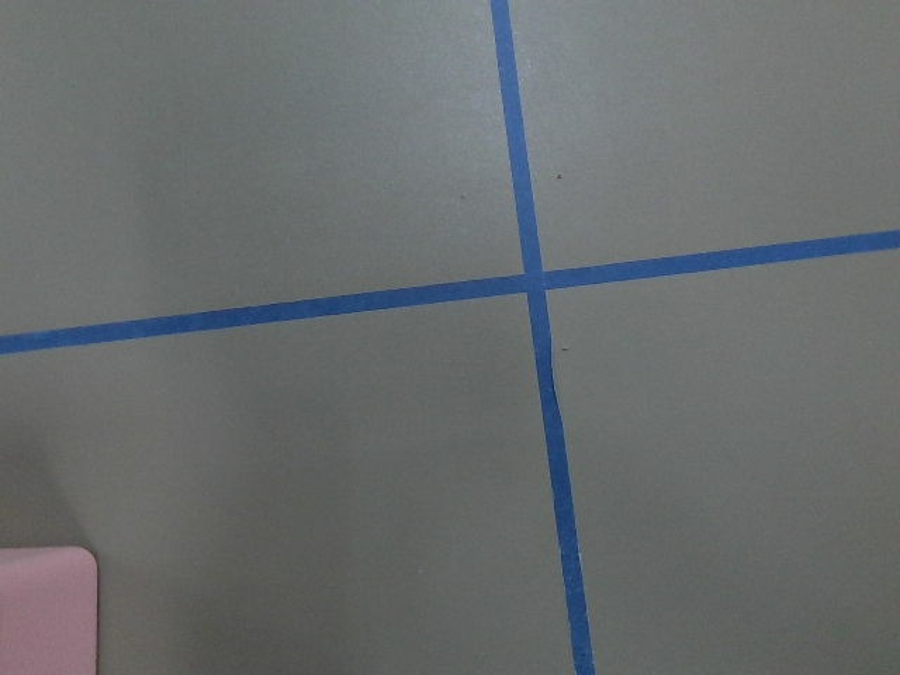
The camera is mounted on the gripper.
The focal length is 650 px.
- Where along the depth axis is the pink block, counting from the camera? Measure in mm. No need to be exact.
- 281 mm
